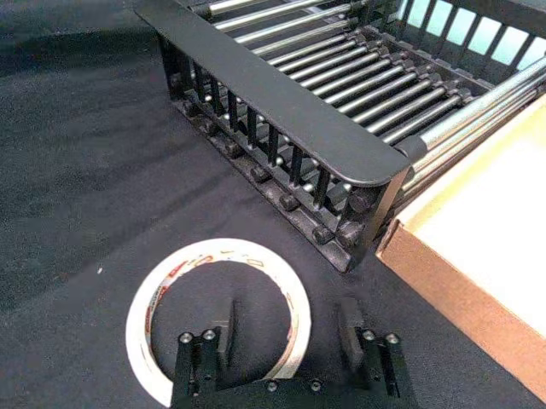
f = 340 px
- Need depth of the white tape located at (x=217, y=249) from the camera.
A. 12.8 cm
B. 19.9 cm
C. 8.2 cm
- B
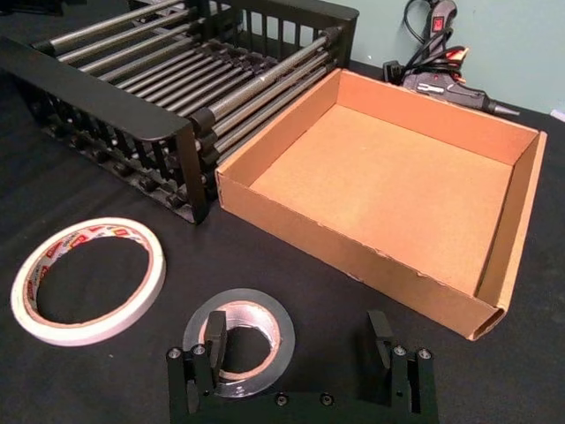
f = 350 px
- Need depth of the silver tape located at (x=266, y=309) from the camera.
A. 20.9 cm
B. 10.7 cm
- A
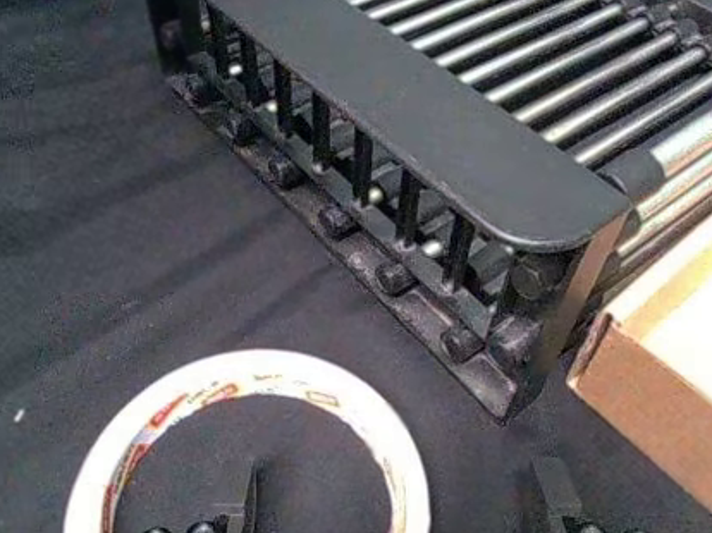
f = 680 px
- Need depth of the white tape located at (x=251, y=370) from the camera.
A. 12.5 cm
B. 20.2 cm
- B
